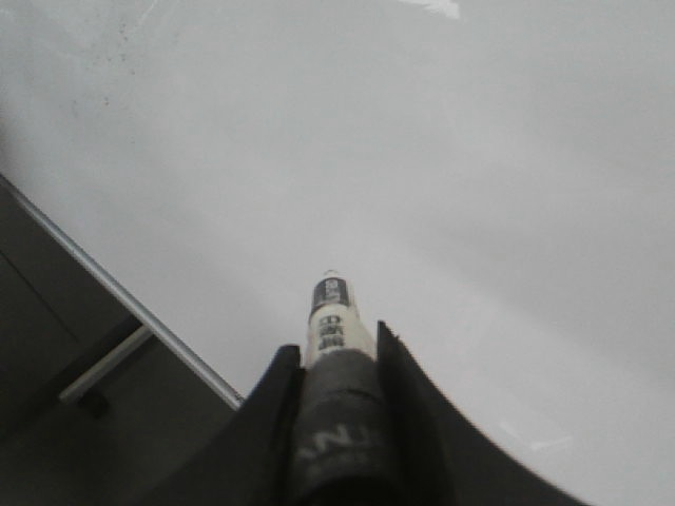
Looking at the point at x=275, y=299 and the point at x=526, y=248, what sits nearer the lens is the point at x=526, y=248.
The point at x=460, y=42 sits 0.295 metres from the camera.
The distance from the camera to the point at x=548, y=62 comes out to 0.269 metres.
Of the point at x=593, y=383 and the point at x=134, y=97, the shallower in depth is the point at x=593, y=383.
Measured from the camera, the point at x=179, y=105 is 0.459 metres away.
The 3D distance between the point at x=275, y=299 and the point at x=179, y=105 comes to 0.192 metres.
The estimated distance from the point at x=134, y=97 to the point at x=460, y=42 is 0.329 metres.
